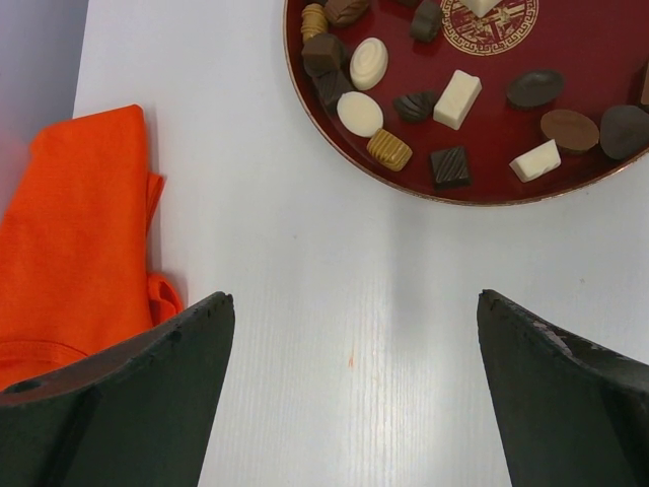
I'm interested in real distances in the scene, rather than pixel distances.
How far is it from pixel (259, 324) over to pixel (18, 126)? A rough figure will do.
0.29 metres.
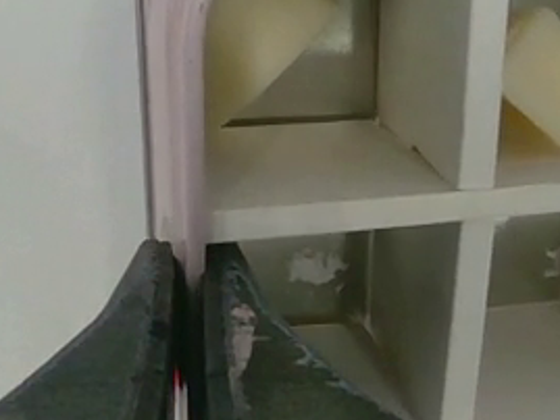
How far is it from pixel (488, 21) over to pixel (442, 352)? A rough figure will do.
0.05 metres.
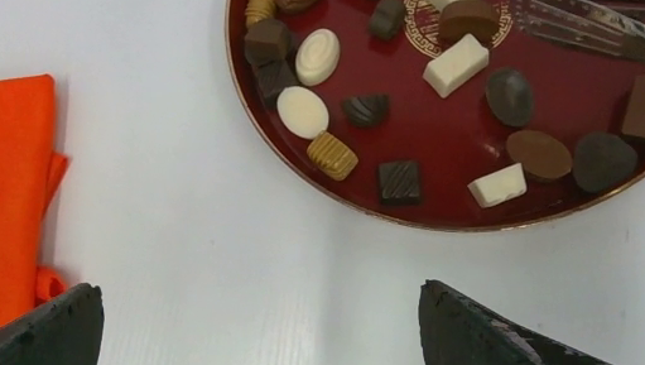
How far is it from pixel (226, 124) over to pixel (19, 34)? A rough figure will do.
0.20 metres.
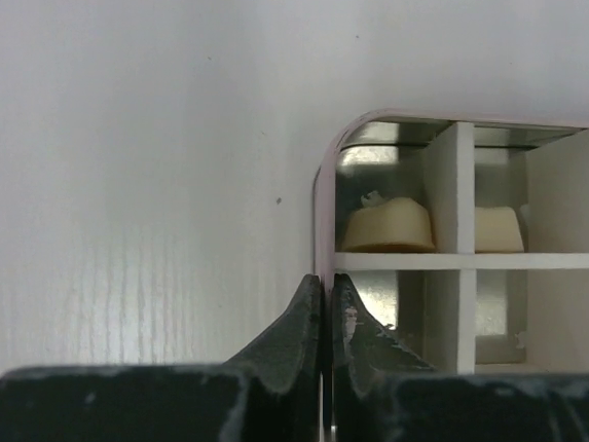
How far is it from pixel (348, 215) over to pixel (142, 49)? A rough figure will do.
0.10 metres.
